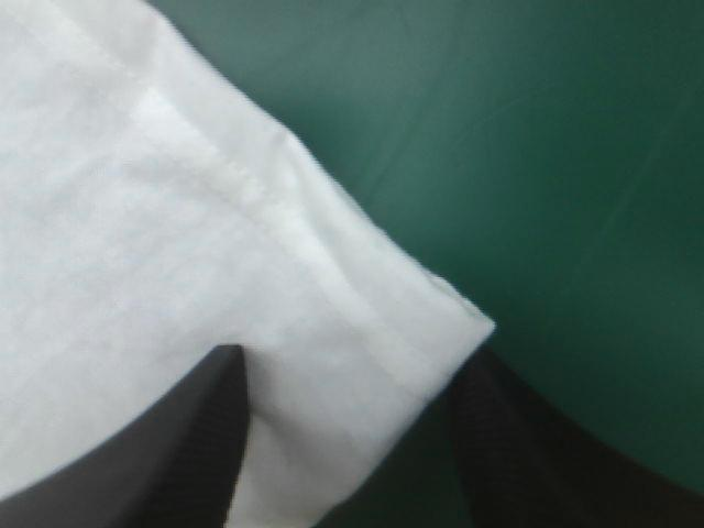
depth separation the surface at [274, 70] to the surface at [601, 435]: 23 mm.
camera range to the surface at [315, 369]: 114 mm.
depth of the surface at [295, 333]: 112 mm.
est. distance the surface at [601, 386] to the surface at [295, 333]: 70 mm.
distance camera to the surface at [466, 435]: 105 mm.
